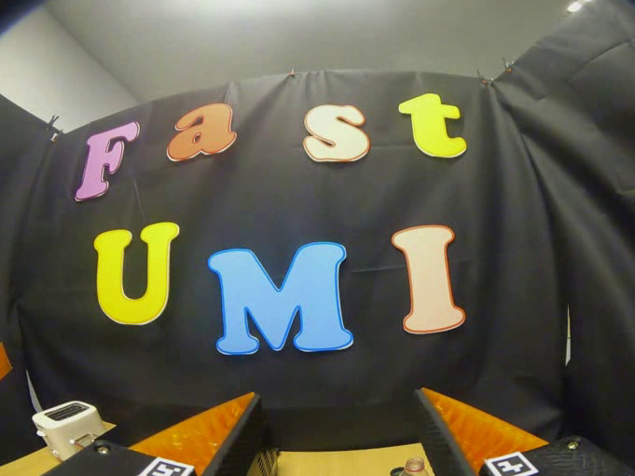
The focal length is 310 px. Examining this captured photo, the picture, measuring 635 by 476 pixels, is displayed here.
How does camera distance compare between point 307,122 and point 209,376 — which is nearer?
point 209,376

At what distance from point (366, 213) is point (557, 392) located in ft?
2.592

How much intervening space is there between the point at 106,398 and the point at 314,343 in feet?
2.310

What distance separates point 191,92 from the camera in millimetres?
935

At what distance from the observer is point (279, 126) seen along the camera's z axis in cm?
84.5

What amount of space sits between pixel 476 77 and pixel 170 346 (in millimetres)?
1494

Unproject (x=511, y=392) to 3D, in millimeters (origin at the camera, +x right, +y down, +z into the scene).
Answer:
(522, 454, 569)

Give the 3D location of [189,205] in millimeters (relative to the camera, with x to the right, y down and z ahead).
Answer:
(-352, -109, 768)

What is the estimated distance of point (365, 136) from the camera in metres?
0.825

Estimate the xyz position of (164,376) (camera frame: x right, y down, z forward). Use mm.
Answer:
(-424, 410, 648)

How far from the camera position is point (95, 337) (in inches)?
26.48

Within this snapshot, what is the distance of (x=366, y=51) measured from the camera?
1.607 metres

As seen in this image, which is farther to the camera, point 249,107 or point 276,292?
point 249,107

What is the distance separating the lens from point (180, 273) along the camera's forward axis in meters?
0.719

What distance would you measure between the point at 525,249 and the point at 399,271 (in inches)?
14.39

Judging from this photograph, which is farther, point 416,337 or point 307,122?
point 307,122

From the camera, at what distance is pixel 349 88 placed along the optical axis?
0.901 m

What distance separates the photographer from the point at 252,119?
85.7cm

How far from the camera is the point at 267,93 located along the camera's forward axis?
0.898 m

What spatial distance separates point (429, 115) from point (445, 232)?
0.454 meters

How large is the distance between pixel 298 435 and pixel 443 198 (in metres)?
0.814
